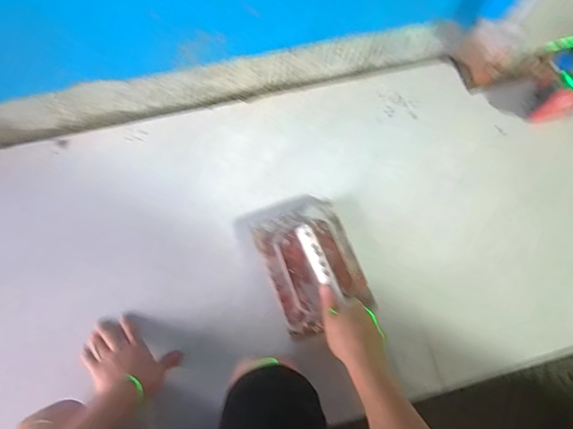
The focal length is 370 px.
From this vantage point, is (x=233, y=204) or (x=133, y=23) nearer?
(x=133, y=23)

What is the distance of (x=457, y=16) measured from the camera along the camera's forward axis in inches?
27.22

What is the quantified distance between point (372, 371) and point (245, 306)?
1.335 feet

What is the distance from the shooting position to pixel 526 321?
2.203 ft

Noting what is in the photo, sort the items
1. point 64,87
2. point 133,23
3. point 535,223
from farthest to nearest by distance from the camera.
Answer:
point 535,223
point 64,87
point 133,23

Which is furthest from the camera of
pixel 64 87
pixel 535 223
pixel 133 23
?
pixel 535 223

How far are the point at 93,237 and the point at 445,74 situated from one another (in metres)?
0.835

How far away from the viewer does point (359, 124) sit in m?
0.811

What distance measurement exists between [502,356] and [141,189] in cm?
77.0

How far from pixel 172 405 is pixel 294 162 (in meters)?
0.578

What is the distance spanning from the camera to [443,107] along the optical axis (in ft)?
2.604

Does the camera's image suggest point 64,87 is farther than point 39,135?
No

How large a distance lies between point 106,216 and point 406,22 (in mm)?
705

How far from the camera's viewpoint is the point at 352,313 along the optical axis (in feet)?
1.778

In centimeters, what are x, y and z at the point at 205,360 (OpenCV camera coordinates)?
(-17.6, 31.6, 80.1)

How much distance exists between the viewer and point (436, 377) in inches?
28.85

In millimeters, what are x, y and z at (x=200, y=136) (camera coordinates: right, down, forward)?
(-183, -165, 769)

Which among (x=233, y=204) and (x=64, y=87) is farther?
(x=233, y=204)

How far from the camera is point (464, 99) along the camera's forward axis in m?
0.804

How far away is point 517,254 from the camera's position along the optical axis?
0.711 meters

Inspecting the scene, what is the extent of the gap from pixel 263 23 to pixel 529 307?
2.332 ft

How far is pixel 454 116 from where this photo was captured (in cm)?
78.8

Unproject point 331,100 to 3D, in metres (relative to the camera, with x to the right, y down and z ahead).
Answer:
(0.100, -0.254, 0.807)
